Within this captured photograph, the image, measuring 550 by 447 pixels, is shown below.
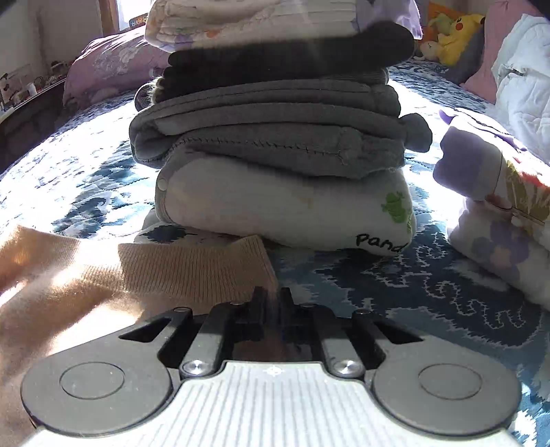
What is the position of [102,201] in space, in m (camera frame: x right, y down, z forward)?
(-0.192, -0.035, 0.244)

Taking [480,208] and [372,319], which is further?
[480,208]

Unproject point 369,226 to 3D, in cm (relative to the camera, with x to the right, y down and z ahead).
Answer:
(6.2, -0.4, 15.4)

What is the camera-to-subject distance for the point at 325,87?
147mm

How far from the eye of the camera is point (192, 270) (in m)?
0.156

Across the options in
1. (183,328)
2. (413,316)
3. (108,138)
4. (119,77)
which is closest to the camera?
(183,328)

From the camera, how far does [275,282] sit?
145mm

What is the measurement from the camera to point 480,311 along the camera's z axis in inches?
5.12

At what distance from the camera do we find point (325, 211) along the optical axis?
159 millimetres

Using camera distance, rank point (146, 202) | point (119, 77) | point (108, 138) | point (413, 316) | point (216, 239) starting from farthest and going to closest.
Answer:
point (119, 77) → point (108, 138) → point (146, 202) → point (216, 239) → point (413, 316)

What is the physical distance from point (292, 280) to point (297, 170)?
0.072 m

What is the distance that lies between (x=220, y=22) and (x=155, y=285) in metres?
0.207

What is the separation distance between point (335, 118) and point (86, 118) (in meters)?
0.897

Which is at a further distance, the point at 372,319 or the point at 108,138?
the point at 108,138

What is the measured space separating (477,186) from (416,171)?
5.04 inches

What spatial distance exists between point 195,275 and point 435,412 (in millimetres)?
144

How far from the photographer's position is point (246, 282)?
0.487 ft

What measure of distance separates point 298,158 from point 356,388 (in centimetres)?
13.9

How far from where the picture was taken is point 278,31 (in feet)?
0.485

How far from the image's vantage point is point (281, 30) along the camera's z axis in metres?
0.147

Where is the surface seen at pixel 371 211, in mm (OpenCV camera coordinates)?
(63, -13, 154)

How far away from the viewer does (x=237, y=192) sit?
0.166 m

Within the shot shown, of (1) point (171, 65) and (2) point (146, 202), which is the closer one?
(1) point (171, 65)
